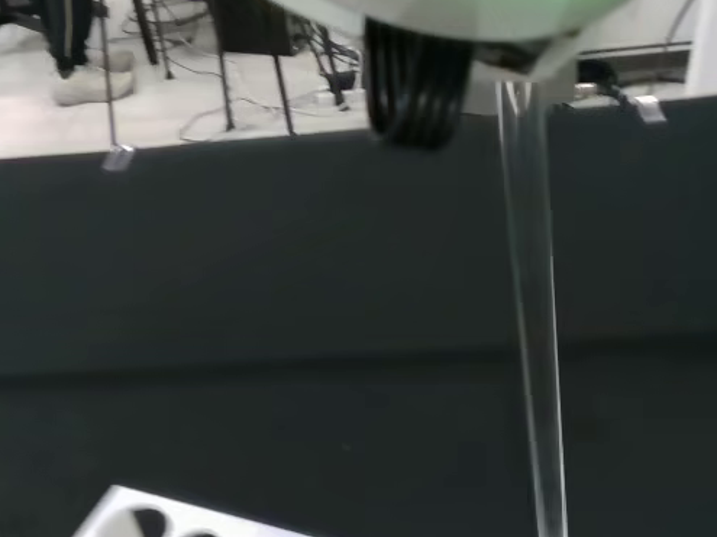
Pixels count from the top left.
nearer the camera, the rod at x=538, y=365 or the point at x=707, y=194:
The rod at x=538, y=365
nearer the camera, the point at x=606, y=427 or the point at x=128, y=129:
The point at x=606, y=427
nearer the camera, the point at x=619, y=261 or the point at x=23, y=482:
The point at x=23, y=482
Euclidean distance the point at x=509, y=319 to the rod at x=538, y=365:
396 millimetres
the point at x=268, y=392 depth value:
557 millimetres
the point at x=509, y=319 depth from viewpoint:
588 millimetres
